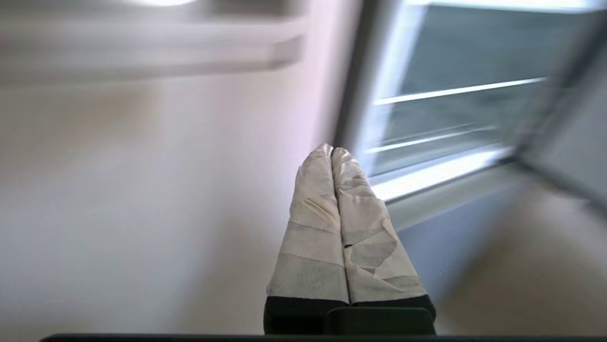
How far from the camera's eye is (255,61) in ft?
1.06

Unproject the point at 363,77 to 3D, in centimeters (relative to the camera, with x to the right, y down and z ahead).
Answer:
(7.2, -11.6, 38.3)

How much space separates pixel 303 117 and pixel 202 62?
137 mm

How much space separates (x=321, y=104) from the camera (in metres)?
0.39

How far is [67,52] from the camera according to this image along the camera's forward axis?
0.810 ft

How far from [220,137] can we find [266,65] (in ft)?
0.32

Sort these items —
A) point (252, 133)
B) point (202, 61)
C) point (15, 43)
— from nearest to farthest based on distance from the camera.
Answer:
point (15, 43) → point (202, 61) → point (252, 133)

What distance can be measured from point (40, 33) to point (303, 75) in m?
0.23

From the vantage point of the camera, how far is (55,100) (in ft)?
0.83

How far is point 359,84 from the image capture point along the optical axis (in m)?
0.39

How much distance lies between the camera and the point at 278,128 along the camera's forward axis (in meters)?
0.39

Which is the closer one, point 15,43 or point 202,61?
point 15,43

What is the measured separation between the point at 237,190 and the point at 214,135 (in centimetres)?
9.4

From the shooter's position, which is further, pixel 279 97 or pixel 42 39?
pixel 279 97

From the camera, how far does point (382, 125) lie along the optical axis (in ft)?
1.47

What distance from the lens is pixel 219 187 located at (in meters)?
0.41

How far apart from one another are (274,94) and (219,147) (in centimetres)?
9.1

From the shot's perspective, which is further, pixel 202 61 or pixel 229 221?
pixel 229 221

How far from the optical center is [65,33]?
0.24 metres

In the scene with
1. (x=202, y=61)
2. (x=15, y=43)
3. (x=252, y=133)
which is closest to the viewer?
(x=15, y=43)

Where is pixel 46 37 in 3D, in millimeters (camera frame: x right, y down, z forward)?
(-195, -102, 237)

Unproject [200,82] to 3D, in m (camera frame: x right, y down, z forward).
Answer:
(-0.104, -0.090, 0.312)

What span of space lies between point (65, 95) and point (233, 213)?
9.60 inches
